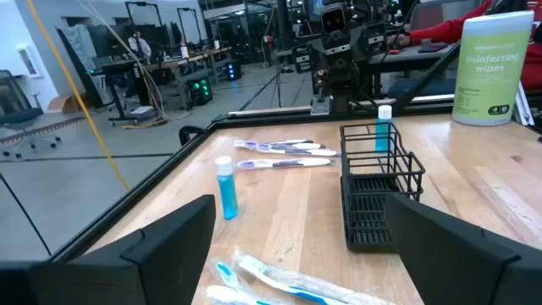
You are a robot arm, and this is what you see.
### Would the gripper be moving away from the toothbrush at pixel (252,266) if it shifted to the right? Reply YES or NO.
YES.

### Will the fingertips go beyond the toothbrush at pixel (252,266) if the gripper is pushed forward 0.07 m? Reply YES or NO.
NO.

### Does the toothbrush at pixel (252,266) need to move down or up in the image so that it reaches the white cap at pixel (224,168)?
Up.

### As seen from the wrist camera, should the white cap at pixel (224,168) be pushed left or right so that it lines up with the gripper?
Right.

